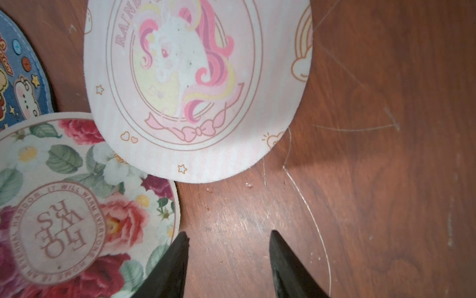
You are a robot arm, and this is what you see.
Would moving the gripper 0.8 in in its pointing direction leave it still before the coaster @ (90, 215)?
yes
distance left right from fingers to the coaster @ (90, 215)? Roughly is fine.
left by 5 in
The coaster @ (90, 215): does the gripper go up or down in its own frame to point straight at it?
down
